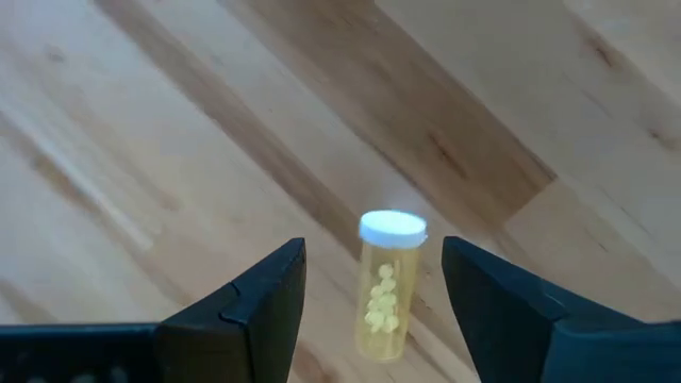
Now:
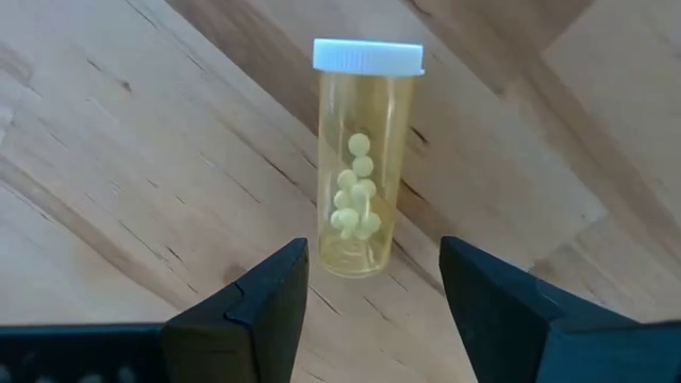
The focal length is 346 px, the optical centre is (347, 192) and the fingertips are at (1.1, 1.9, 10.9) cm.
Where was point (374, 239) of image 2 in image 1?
[394, 333]
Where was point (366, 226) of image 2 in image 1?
[389, 323]
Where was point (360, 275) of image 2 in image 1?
[387, 361]
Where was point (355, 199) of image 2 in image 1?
[382, 305]
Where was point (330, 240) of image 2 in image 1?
[364, 333]
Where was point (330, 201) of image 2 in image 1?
[368, 309]
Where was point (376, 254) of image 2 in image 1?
[396, 344]
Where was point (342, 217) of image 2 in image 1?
[372, 316]
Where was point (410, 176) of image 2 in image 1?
[421, 293]
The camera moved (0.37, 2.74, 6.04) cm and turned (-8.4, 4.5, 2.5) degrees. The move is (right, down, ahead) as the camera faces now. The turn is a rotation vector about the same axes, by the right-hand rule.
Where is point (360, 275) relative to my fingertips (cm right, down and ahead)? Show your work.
In image 1: (387, 361)
Lens distortion: small, but the point shifts too little to triangulate reliably
Estimated depth ≈ 11.5 cm
Right of the camera = (x − centre x) × depth ÷ focal length = (360 − 347) × 11.5 ÷ 346 = 0.4 cm
Down from the camera = (y − centre y) × depth ÷ focal length = (275 − 192) × 11.5 ÷ 346 = 2.8 cm
Offset = (right, down, depth) − fingertips = (0.4, 2.8, 11.5) − (1.1, 1.9, 10.9) = (-0.7, 0.9, 0.6) cm
Between the fingers? maybe
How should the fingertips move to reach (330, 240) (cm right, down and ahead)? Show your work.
In image 1: (364, 333)
Lens distortion: small
With the camera's turn undone = (364, 333) rotated by (8.4, -4.5, -2.5) degrees = (341, 276)
Shift in y = 276 − 240 = 36 px
Pixels from centre = 276 − 192 = 84 px
Depth = (focal length × move down − pixels from centre × move ahead) ÷ shift = (346 × 2.74 − 84 × 6.04) ÷ 36 = (948.04 − 507.36) ÷ 36 = 440.68 ÷ 36 = 12.2 cm
Right of the camera = (x − centre x) × depth ÷ focal length = (330 − 347) × 12.2 ÷ 346 = -0.6 cm
Down from the camera = (y − centre y) × depth ÷ focal length = (240 − 192) × 12.2 ÷ 346 = 1.7 cm
Offset = (right, down, depth) − fingertips = (-0.6, 1.7, 12.2) − (1.1, 1.9, 10.9) = (-1.7, -0.2, 1.3) cm
Between the fingers? maybe
